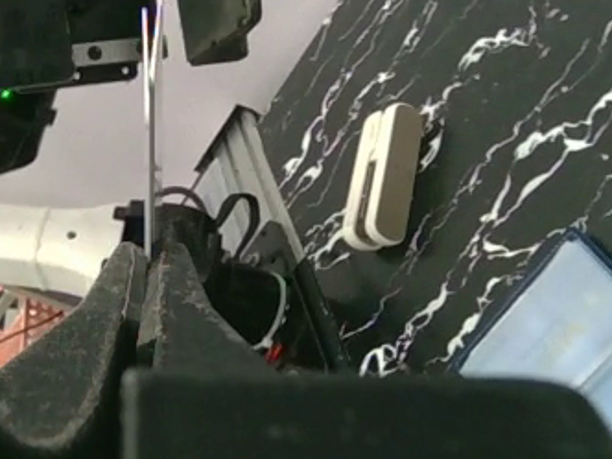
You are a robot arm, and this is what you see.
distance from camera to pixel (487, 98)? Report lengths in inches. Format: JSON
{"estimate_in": 21.3}
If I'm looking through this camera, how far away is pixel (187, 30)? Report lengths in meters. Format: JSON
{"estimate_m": 0.291}
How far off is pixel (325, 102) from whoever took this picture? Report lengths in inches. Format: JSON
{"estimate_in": 28.7}
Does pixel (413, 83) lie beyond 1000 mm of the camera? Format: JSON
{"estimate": false}
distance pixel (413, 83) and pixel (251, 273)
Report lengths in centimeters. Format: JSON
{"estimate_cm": 19.1}
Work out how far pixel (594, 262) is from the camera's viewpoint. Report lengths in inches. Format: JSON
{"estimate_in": 16.2}
